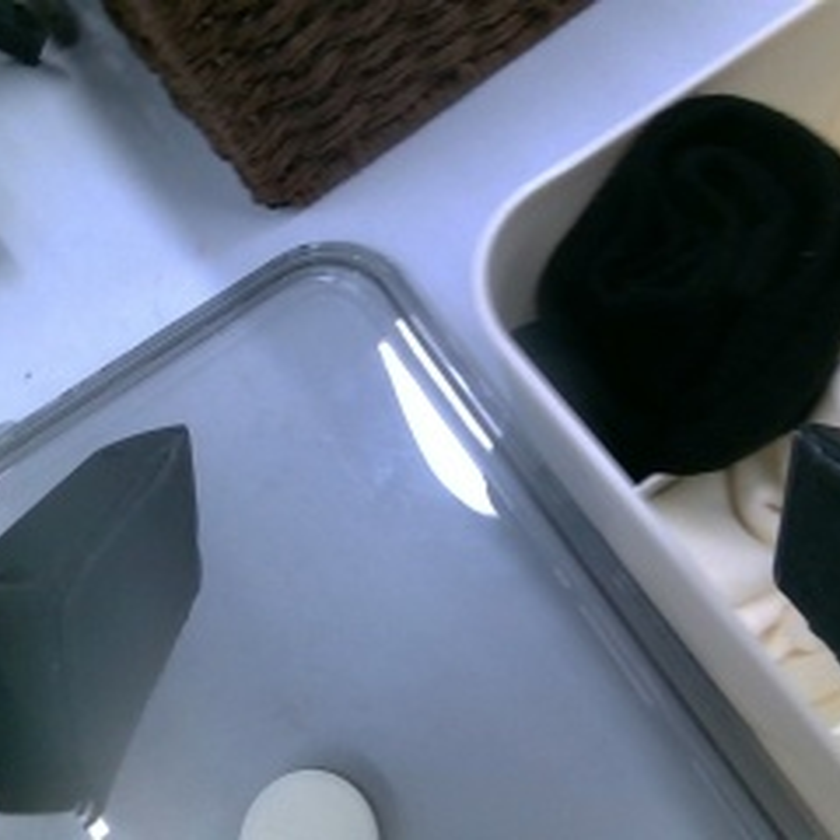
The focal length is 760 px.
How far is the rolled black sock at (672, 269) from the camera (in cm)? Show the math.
True span ~ 5.8 cm
Edge pixels: (588, 208), (827, 380)
Span in the image = sqrt((827 - 588)**2 + (380 - 208)**2) = 294 px
Depth = focal length * true span / span in the image = 760 * 5.8 / 294 = 15.0 cm
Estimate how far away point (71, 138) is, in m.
0.277
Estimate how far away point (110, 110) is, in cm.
27.8
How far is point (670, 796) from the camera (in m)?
0.184
